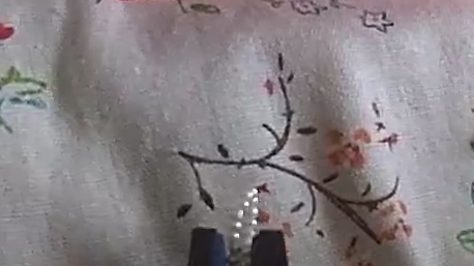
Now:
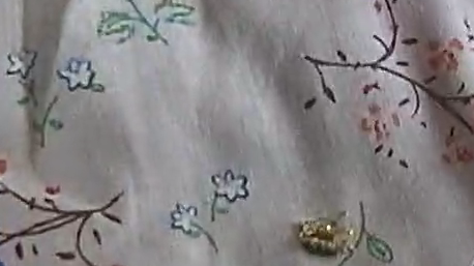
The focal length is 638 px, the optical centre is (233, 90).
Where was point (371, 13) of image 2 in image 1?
[261, 96]
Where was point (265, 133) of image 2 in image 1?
[130, 245]
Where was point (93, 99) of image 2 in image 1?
out of view
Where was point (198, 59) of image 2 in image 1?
[49, 152]
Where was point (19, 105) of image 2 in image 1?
out of view
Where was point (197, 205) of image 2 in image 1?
out of view
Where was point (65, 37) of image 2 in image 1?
out of view
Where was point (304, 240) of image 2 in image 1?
out of view
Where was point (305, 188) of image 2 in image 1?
out of view
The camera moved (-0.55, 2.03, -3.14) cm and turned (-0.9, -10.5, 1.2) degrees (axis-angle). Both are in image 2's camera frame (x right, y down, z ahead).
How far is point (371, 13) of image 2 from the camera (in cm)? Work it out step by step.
Match in image 1: (261, 96)
Lens distortion: small
With the camera's turn undone = (261, 96) rotated by (0.9, 10.5, -1.2) degrees = (380, 84)
Disparity in y = 84 − 13 = 71 px
Pixels from centre = 84 − 90 = -6 px
Depth = (focal length × move down − pixels from centre × move ahead) ÷ disparity = (638 × 2.03 − (-6) × (-3.14)) ÷ 71 = (1295.14 − 18.84) ÷ 71 = 1276.3 ÷ 71 = 18.0 cm
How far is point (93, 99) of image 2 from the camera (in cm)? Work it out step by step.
Match in image 1: out of view, so can't triangulate
Depth ≈ 16.3 cm
